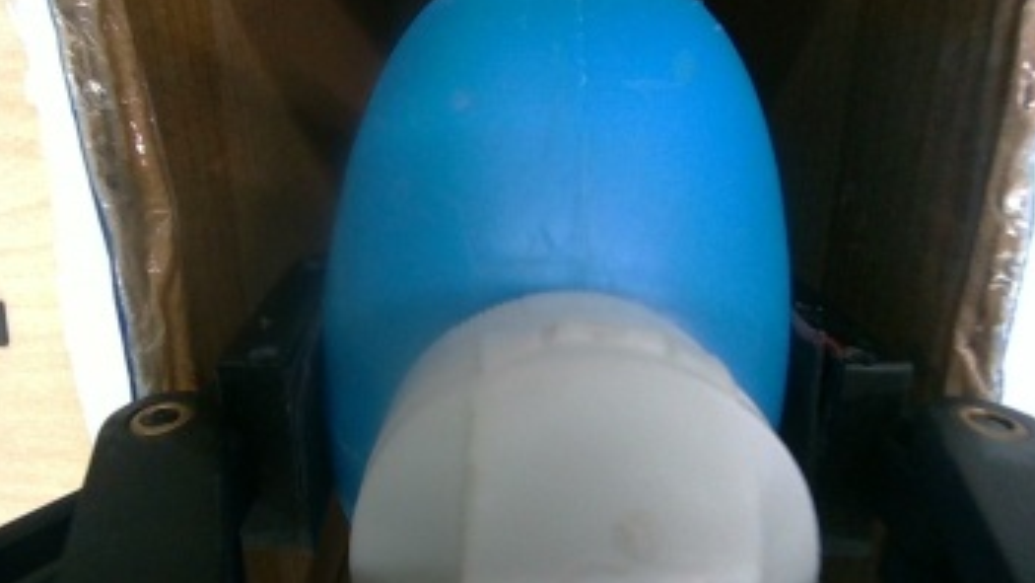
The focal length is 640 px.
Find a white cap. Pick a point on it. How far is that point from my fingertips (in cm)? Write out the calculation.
Where the fingertips would meet: pixel (522, 295), depth ≈ 11.4 cm
White cap: pixel (584, 480), depth ≈ 5.4 cm
Ahead = object depth − fingertip depth = 5.4 − 11.4 = -6.0 cm
Right of the fingertips ≈ 0.0 cm
Down from the fingertips ≈ 1.2 cm
Straight-line distance = √(ahead² + right² + down²) = √((-6.0)² + 0.0² + 1.2²) = 6.1 cm
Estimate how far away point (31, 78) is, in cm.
25.0
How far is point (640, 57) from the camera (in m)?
0.076
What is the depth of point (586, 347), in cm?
6.2
